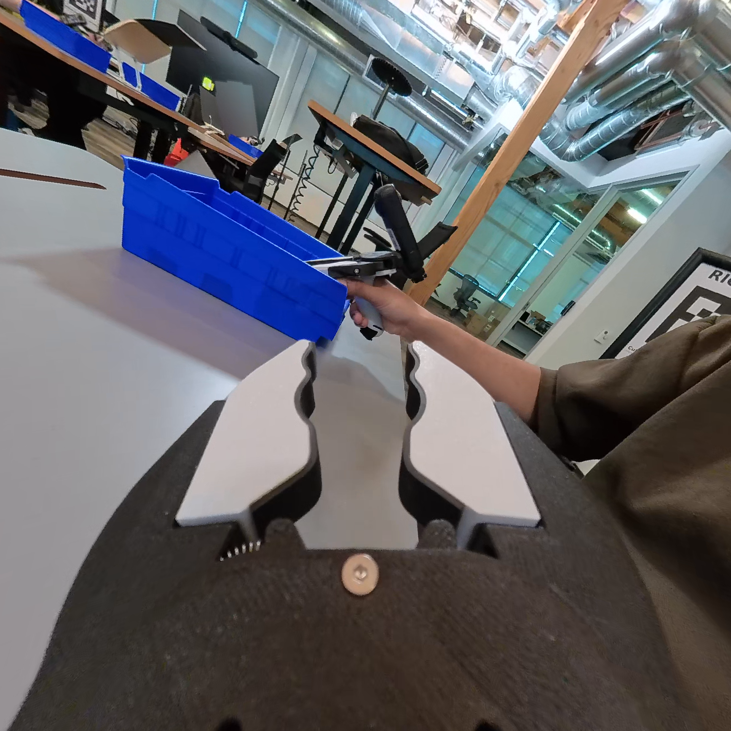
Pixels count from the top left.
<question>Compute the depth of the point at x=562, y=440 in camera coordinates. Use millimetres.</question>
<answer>454 millimetres.</answer>
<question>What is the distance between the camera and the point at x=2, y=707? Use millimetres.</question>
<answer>100 millimetres.</answer>
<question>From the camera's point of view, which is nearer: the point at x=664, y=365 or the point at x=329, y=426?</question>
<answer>The point at x=329, y=426.</answer>
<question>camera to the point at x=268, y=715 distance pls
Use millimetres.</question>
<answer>37 millimetres.</answer>
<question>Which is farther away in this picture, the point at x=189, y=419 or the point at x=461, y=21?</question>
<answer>The point at x=461, y=21.</answer>
